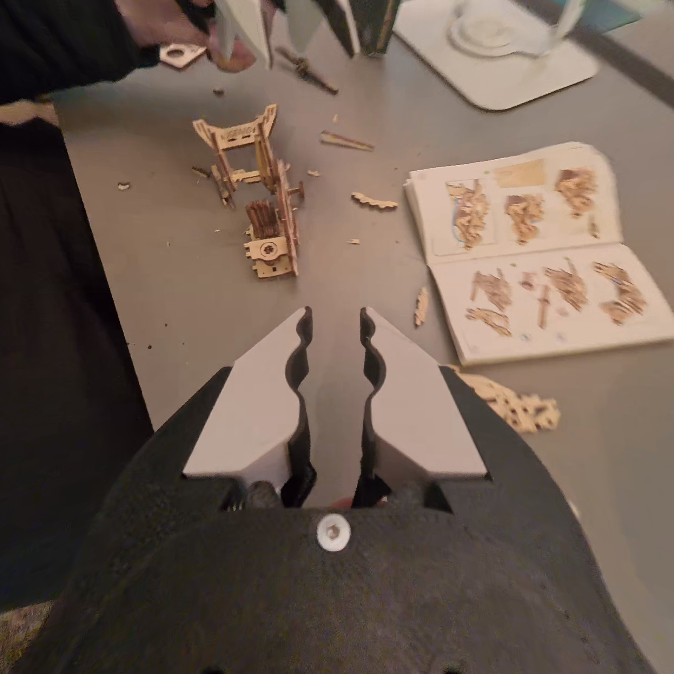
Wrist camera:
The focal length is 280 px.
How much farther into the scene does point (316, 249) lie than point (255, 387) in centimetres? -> Around 15.0 cm.
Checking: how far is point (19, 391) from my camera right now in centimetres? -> Around 19.3 cm.
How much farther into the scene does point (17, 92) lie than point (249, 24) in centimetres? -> Around 10.1 cm.
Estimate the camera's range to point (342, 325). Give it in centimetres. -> Around 21.1 cm.
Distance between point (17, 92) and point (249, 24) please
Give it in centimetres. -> Around 27.3 cm.
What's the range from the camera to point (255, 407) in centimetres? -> Around 7.8 cm.
